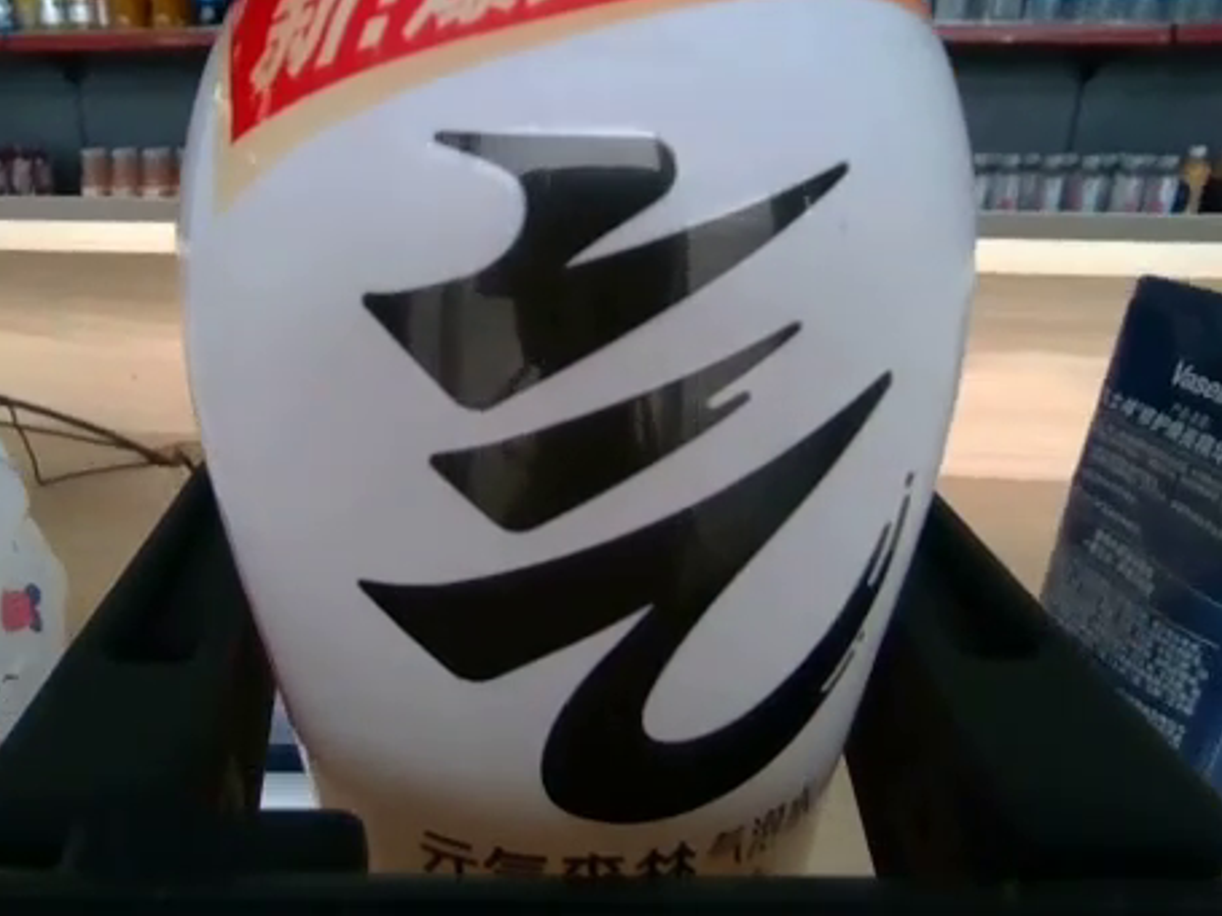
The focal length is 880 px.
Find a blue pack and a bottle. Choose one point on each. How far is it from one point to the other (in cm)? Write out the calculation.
Blue pack: at (1193, 568), depth ≈ 24.1 cm
Bottle: at (573, 570), depth ≈ 6.6 cm
Offset across the image ≈ 19.0 cm
Depth offset = 24.1 − 6.6 = 17.5 cm
Total distance = √(offset across the image² + depth offset²) = √(19.0² + 17.5²) = 25.8 cm
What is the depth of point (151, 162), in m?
1.863
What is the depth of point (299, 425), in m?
0.066
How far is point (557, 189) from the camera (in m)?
0.056
